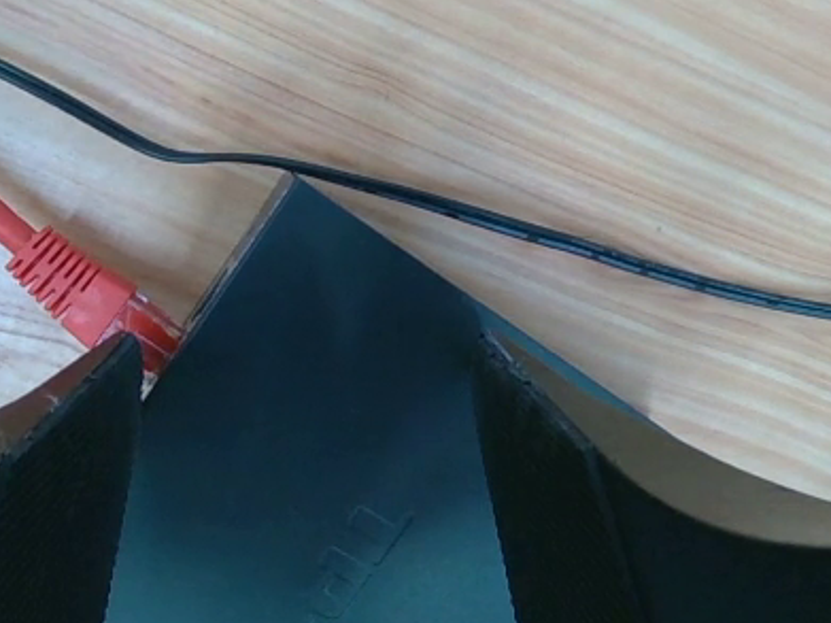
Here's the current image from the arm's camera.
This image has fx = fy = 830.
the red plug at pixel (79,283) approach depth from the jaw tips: 12 mm
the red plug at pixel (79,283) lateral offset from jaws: left by 42 mm
